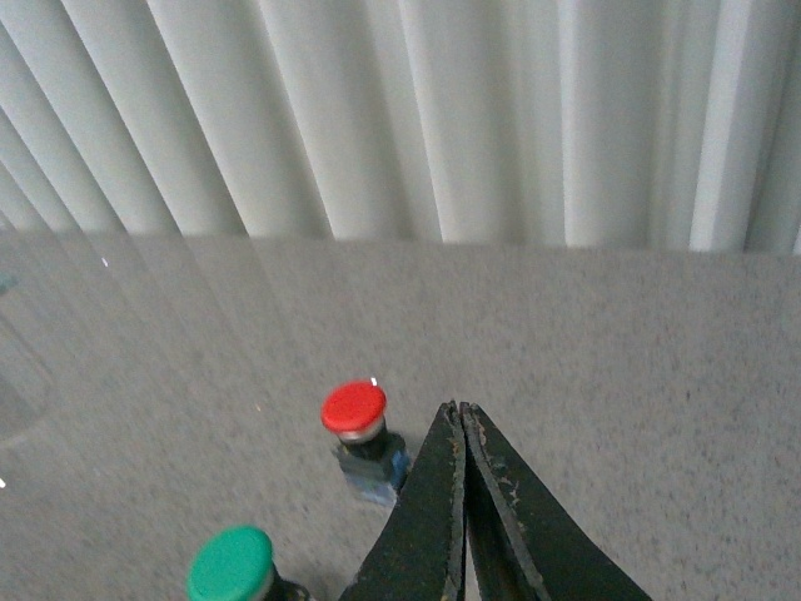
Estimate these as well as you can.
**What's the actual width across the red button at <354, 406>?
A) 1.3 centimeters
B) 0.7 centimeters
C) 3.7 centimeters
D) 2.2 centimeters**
C

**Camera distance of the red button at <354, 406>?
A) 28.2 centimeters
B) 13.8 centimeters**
A

